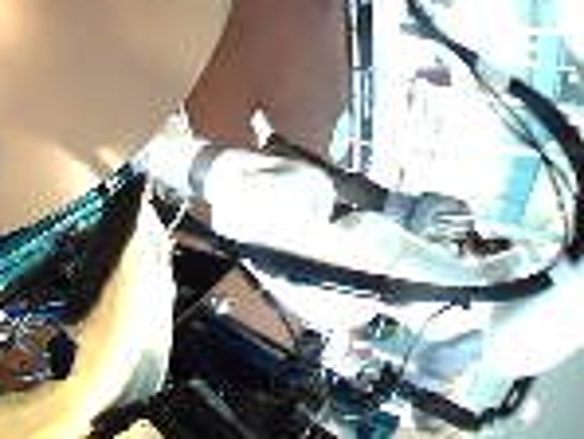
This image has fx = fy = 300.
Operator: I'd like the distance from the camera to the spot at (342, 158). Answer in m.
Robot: The picture puts the spot at (342, 158) at a depth of 3.45 metres.
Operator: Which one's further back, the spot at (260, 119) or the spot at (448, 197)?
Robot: Looking at the spot at (260, 119) and the spot at (448, 197), the one further back is the spot at (260, 119).
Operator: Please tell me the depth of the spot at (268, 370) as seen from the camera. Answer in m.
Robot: Measured from the camera, the spot at (268, 370) is 0.72 metres away.
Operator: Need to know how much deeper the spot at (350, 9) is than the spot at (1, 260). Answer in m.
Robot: The spot at (350, 9) is farther from the camera than the spot at (1, 260) by 2.14 metres.
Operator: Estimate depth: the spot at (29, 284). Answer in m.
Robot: The spot at (29, 284) lies at roughly 0.38 metres from the camera.
